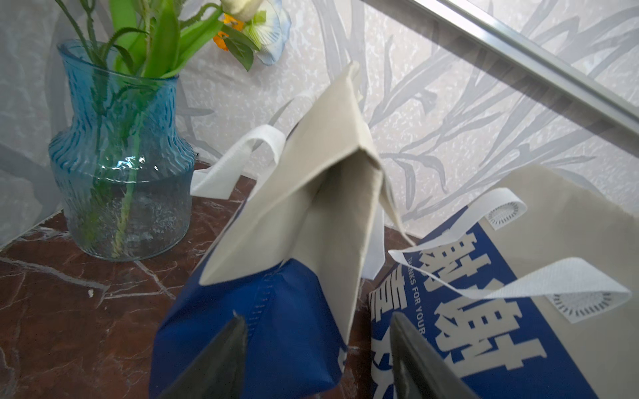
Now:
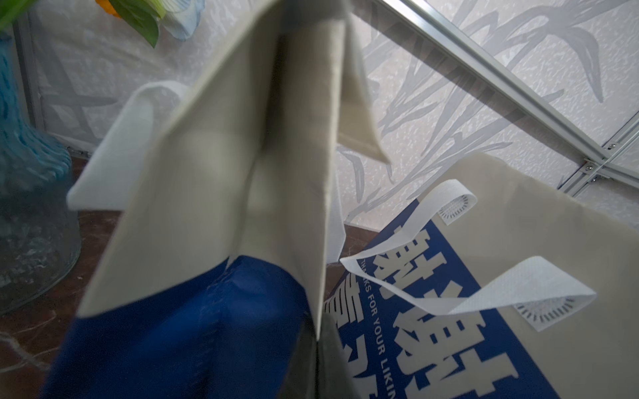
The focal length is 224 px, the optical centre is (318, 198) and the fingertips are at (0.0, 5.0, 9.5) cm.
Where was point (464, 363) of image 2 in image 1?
[498, 345]
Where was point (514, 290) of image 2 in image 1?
[548, 282]
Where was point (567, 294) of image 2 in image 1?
[600, 290]
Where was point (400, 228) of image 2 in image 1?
[447, 230]
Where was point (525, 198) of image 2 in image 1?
[577, 208]
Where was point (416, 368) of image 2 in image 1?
[453, 347]
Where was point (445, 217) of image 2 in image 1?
[493, 223]
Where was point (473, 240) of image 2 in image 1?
[519, 244]
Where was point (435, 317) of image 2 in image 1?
[474, 306]
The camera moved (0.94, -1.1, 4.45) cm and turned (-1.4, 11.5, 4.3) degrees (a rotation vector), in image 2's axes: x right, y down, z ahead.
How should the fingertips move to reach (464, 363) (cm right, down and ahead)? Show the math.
Match in image 1: (498, 345)
Lens distortion: small
With the camera's turn undone = (498, 345) rotated by (1.4, -11.5, -4.3) degrees = (440, 309)
Parallax in y = 309 - 363 = -54 px
Pixels from centre = 309 - 198 = 111 px
Depth = (focal length * move down - pixels from centre * move ahead) / parallax = (224 * (-1.1) - 111 * 4.45) / (-54) = (-246.4 - 493.95) / (-54) = -740.35 / (-54) = 13.7 cm
Right of the camera ≈ 9.0 cm
Down from the camera ≈ 9.5 cm
From the fingertips = (right, down, depth) - fingertips = (9.0, 9.5, 13.7) - (0.0, 5.0, 9.5) = (9.0, 4.5, 4.2) cm
Would the fingertips close on that exact spot? no
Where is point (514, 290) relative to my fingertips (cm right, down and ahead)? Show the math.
Match in image 1: (548, 282)
Lens distortion: small
With the camera's turn undone = (548, 282) rotated by (1.4, -11.5, -4.3) degrees = (474, 250)
Parallax in x = 474 - 514 = -40 px
Pixels from centre = 474 - 318 = 156 px
Depth = (focal length * move right - pixels from centre * move ahead) / parallax = (224 * 0.94 - 156 * 4.45) / (-40) = (210.56 - 694.2) / (-40) = -483.64 / (-40) = 12.1 cm
Right of the camera ≈ 10.7 cm
Down from the camera ≈ 4.6 cm
From the fingertips = (right, down, depth) - fingertips = (10.7, 4.6, 12.1) - (0.0, 5.0, 9.5) = (10.7, -0.4, 2.6) cm
Would the fingertips close on that exact spot? no
